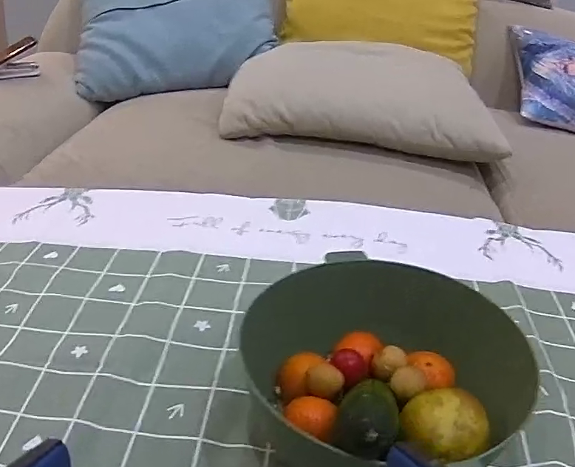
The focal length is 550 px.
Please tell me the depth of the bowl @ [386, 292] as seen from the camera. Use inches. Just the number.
16.7
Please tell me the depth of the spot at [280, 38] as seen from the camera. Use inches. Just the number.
47.4
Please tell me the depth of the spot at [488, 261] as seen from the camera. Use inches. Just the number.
23.6
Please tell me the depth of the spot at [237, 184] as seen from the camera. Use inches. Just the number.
29.1
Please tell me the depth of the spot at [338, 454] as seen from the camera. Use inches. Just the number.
10.2
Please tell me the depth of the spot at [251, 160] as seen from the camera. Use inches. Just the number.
31.2
